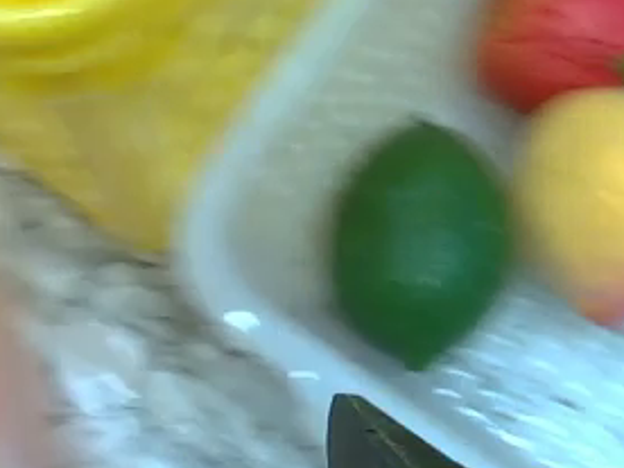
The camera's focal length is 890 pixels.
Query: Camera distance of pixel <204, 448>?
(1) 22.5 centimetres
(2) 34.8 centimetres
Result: (2) 34.8 centimetres
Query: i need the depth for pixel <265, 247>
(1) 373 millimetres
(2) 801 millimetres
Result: (1) 373 millimetres
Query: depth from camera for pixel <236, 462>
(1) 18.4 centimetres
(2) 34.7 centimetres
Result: (2) 34.7 centimetres
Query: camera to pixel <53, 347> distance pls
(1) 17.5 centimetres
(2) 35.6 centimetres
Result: (2) 35.6 centimetres
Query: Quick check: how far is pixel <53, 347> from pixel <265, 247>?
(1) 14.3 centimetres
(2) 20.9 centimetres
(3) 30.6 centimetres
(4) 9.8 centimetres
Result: (4) 9.8 centimetres
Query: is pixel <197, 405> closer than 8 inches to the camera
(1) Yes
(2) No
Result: (2) No
